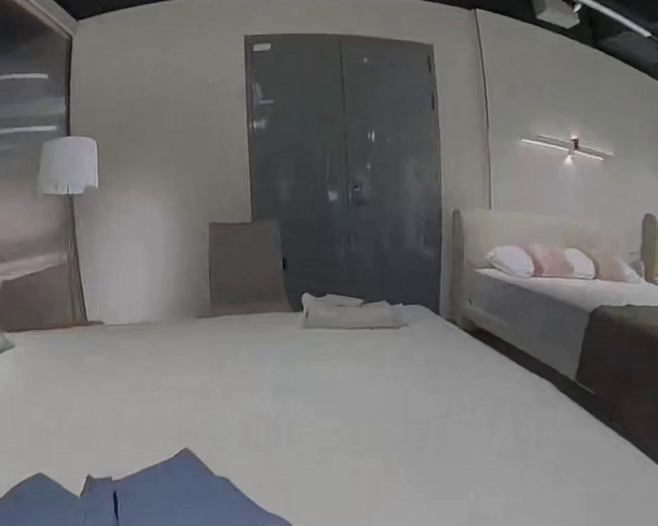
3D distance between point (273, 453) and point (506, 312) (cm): 221
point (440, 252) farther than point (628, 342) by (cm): 178
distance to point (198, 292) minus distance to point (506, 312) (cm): 47
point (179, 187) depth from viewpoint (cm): 271
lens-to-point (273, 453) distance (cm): 46
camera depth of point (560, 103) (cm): 308
